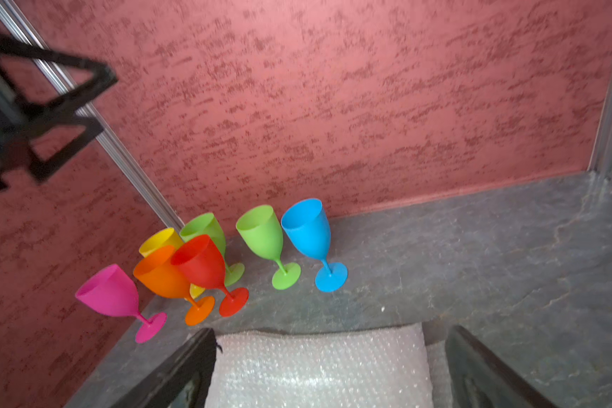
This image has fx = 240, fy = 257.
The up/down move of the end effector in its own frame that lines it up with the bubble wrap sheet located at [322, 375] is 26.7 cm down.
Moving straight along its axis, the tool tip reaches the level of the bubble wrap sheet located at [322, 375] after 14.4 cm.
